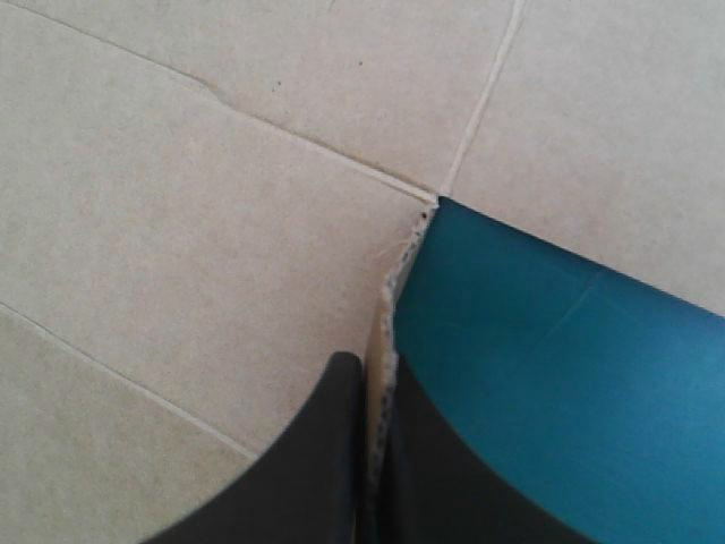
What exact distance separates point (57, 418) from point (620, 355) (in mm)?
201

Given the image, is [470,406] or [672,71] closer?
[672,71]

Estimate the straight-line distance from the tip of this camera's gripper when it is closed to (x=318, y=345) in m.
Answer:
0.06

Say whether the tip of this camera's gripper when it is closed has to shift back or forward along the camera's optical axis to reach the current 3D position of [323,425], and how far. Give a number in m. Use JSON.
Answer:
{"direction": "back", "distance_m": 0.035}

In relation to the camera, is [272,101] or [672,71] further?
[272,101]

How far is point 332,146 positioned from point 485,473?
0.11 m

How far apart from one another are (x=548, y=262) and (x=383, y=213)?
47 mm

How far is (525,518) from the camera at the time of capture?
0.07 m

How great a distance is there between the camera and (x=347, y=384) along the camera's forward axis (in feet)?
0.33

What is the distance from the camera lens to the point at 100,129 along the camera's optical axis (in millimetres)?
187

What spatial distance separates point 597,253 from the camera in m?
0.14

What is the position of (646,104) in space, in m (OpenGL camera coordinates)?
(0.068, 0.034, -0.135)

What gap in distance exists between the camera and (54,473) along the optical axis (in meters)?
0.22

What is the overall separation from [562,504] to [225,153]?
0.468ft

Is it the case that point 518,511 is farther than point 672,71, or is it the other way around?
point 672,71

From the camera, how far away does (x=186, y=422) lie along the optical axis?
198 mm

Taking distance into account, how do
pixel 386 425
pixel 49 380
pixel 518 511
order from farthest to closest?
pixel 49 380
pixel 386 425
pixel 518 511

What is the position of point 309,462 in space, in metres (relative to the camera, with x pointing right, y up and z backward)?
(-0.007, -0.030, -0.077)

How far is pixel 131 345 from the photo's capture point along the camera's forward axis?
19.9cm

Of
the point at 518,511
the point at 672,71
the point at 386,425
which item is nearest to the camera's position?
the point at 518,511

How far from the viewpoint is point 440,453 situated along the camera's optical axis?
8.1cm

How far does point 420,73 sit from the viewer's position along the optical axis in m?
0.15

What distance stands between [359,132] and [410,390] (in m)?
0.08

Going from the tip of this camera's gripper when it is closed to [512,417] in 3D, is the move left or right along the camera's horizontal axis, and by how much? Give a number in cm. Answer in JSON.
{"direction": "right", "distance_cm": 4.2}

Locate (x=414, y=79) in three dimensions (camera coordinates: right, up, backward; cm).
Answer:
(1.4, 4.5, -15.2)

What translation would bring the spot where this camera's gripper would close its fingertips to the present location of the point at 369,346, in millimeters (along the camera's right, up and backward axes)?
(1, 5, -31)

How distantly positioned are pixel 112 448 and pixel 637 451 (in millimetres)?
178
